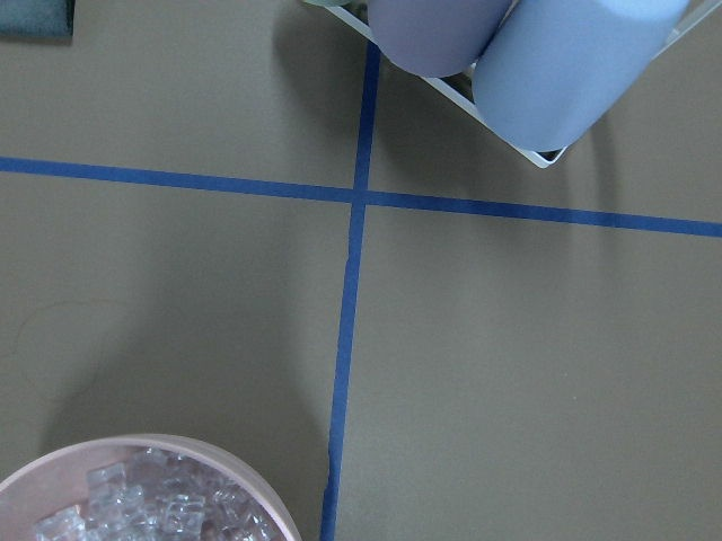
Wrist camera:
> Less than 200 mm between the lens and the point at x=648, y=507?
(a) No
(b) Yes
(a)
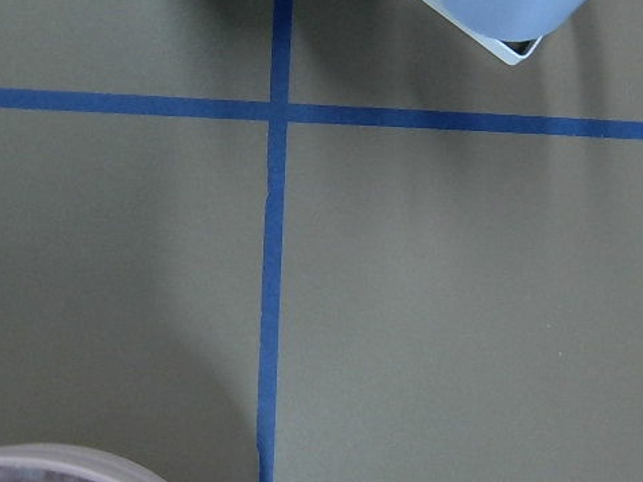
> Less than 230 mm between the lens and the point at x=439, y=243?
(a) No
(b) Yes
(a)
